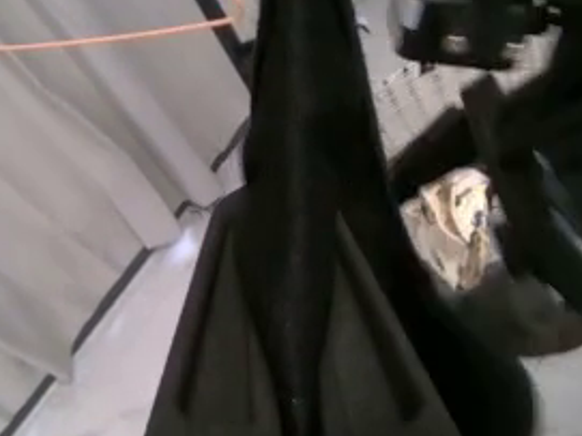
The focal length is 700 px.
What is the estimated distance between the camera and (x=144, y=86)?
150.9cm

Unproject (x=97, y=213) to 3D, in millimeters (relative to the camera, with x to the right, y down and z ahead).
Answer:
(-451, -9, 1589)

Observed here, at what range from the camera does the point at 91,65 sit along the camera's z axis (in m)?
1.402

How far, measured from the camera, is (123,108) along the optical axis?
1.479 m

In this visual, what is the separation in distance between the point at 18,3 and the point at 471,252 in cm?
94.5

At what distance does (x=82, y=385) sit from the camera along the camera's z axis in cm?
155.4

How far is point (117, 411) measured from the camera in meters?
1.477

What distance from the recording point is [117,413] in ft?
4.833

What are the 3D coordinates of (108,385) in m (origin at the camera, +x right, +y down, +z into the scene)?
(-0.411, 0.377, 1.530)

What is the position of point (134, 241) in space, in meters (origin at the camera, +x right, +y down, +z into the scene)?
(-0.383, 0.058, 1.671)

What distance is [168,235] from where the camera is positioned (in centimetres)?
166.5

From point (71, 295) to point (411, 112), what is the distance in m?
0.897

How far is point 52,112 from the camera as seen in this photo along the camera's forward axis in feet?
4.615

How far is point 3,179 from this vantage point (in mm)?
1393

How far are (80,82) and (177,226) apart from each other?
42.5cm

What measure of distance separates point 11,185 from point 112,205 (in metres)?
0.256

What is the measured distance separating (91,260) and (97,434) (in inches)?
15.75

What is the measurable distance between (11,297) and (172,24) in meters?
0.714
